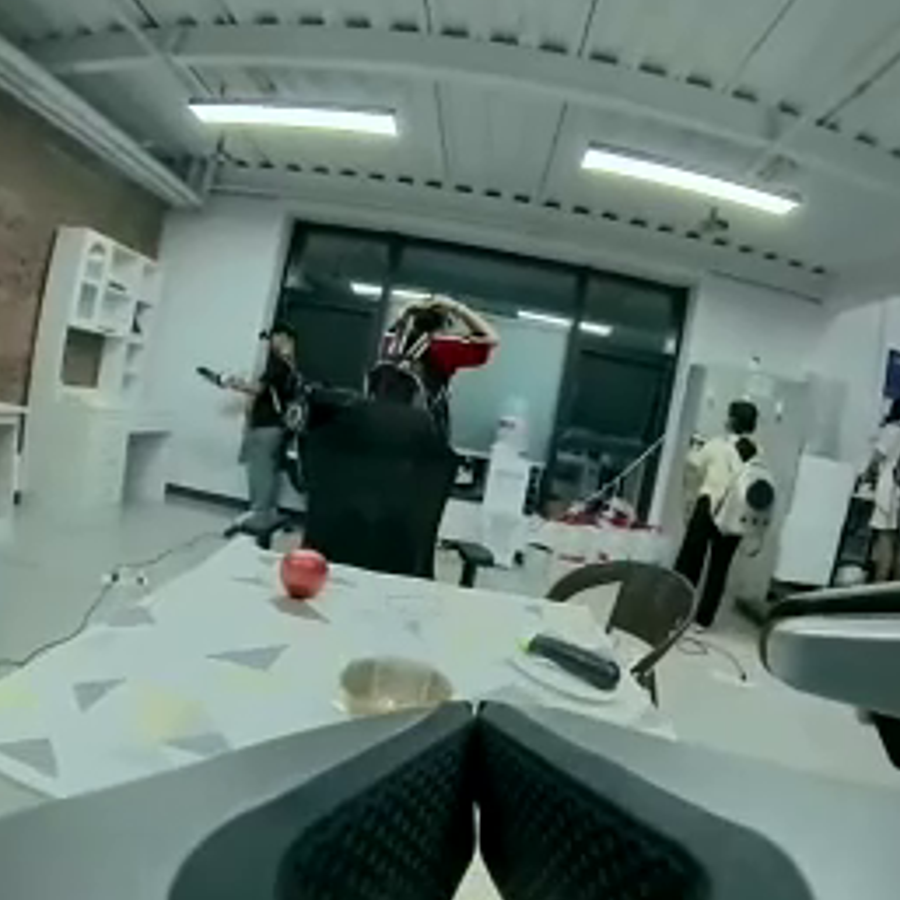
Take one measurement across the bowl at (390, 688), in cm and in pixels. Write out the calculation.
True size ≈ 12.1 cm
Edge pixels: (337, 686), (453, 686)
Apparent size = 453 - 337 = 116 px
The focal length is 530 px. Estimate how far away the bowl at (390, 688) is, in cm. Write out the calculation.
Distance from the camera = focal length × true size / apparent size = 530 × 12.1 / 116 = 55.3 cm
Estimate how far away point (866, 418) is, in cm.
384.5
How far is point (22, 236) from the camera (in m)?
2.705
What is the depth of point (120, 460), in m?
3.332
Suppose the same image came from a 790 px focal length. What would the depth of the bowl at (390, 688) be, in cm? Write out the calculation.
Distance from the camera = focal length × true size / apparent size = 790 × 12.1 / 116 = 82.4 cm
